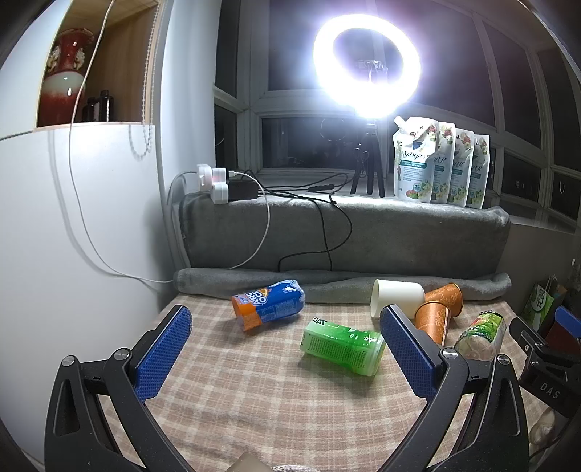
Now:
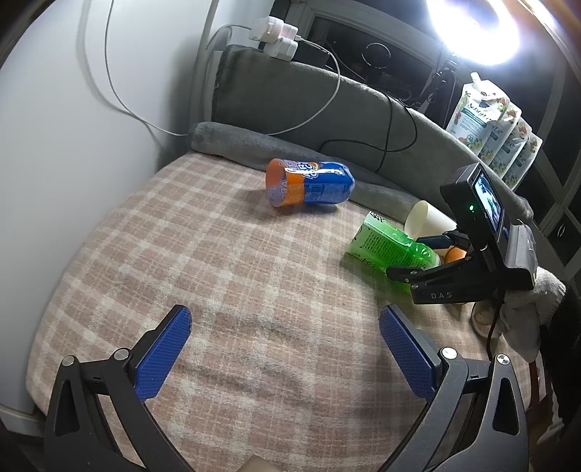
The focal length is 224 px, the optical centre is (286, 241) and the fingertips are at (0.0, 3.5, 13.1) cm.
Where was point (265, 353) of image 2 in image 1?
[233, 435]
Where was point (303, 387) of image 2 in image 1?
[262, 456]
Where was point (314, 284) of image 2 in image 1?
[274, 385]
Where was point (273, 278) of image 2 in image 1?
[242, 386]
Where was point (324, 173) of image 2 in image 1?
[273, 296]
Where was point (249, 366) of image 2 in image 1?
[223, 443]
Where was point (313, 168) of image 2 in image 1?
[262, 295]
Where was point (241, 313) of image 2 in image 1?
[217, 411]
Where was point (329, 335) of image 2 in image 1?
[284, 420]
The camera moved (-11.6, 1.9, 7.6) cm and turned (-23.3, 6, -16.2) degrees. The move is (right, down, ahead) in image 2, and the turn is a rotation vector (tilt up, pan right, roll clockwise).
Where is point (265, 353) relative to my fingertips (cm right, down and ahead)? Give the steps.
In image 1: (233, 435)
Lens distortion: too large to triangulate
Estimated depth ≈ 16.9 cm
Right of the camera ≈ -1.7 cm
Down from the camera ≈ 9.3 cm
From the fingertips = (right, down, depth) - fingertips = (-1.7, 9.3, 16.9) - (0.0, 3.5, 13.1) = (-1.7, 5.8, 3.8) cm
Between the fingers? no
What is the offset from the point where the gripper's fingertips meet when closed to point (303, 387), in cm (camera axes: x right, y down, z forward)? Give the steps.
In image 1: (262, 456)
Lens distortion: too large to triangulate
Estimated depth ≈ 15.6 cm
Right of the camera ≈ 1.4 cm
Down from the camera ≈ 12.0 cm
From the fingertips = (right, down, depth) - fingertips = (1.4, 12.0, 15.6) - (0.0, 3.5, 13.1) = (1.4, 8.5, 2.5) cm
Between the fingers? no
